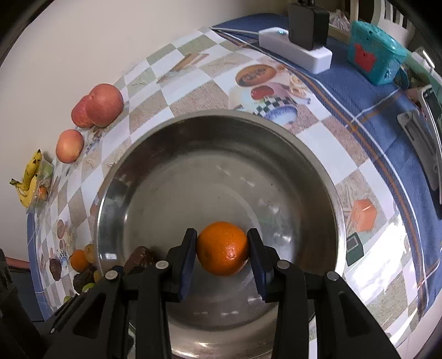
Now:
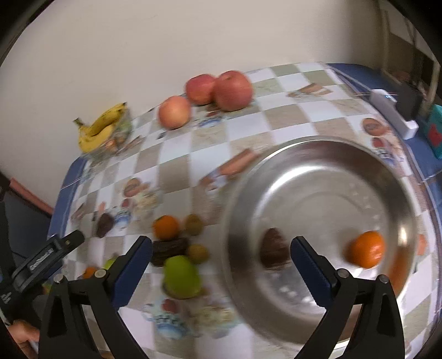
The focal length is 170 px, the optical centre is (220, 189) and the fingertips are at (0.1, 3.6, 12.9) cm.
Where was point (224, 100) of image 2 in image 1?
[95, 119]
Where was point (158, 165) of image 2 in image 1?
[68, 203]
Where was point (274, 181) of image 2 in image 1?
[132, 194]
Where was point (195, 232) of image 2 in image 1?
[94, 260]
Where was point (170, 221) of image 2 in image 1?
[78, 255]
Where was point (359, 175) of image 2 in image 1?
[227, 149]
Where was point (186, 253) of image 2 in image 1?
[94, 280]
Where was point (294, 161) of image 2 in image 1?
[148, 163]
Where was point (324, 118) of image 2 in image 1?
[185, 93]
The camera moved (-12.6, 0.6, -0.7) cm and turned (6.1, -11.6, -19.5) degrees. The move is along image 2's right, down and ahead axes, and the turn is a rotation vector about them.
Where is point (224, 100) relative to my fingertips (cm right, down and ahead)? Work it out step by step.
Match in image 1: (95, 119)
Lens distortion: too large to triangulate
Depth by eye: about 27.0 cm
Right of the camera: about 0.7 cm
Down from the camera: about -15.8 cm
Offset = (right, down, depth) - fingertips = (0.7, -15.8, 27.0) - (0.1, 3.6, 12.9) = (0.6, -19.4, 14.1) cm
Would closing now pinch that exact spot? no
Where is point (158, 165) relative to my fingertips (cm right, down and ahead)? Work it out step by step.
Match in image 1: (68, 203)
Lens distortion: too large to triangulate
Depth by eye: about 28.8 cm
Right of the camera: about -10.9 cm
Down from the camera: about -4.4 cm
Offset = (right, down, depth) - fingertips = (-10.9, -4.4, 28.8) - (0.1, 3.6, 12.9) = (-11.0, -8.0, 15.9) cm
Would closing now pinch that exact spot? no
